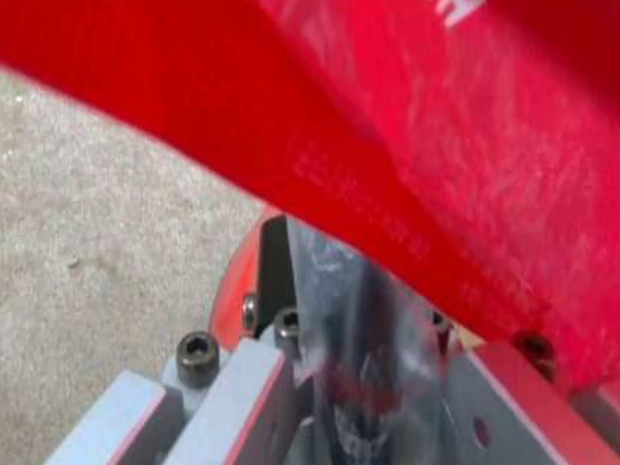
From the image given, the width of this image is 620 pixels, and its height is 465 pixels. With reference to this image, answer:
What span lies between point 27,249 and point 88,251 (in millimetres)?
49

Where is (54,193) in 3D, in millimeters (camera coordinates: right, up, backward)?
(-232, 27, -426)

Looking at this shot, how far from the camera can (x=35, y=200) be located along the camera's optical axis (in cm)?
41.9

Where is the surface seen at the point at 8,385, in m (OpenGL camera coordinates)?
(-0.223, -0.085, -0.347)

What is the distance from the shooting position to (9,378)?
0.349 meters

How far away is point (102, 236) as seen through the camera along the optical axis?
1.375 ft

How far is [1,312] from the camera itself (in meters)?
0.370

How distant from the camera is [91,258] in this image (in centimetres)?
40.8

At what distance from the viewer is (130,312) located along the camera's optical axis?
1.299 feet

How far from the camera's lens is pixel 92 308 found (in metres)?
0.388

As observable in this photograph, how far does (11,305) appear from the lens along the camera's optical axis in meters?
0.375

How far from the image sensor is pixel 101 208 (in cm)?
43.1

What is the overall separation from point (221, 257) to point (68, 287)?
0.430ft

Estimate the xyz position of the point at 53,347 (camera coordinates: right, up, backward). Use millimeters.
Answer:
(-199, -67, -367)
